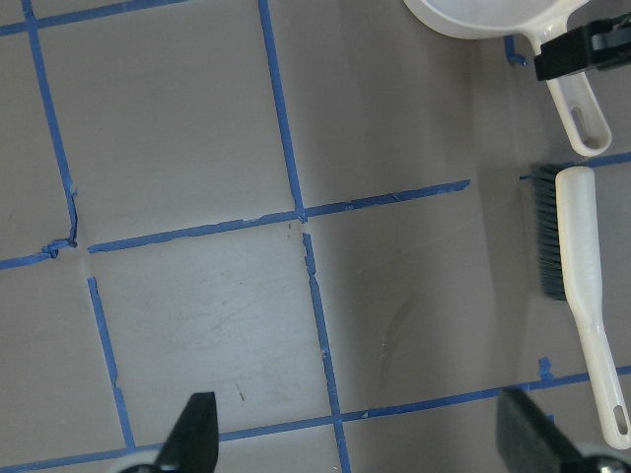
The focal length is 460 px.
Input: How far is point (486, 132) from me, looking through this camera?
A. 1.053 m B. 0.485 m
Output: B
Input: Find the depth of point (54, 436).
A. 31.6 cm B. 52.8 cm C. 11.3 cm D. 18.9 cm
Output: B
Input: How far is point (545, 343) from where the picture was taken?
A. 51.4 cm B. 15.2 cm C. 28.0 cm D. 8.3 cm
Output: A
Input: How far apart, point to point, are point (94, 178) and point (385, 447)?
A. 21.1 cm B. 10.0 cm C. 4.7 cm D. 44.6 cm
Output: D
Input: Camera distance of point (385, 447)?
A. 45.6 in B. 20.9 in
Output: B
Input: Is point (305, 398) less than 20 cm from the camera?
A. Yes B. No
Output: B
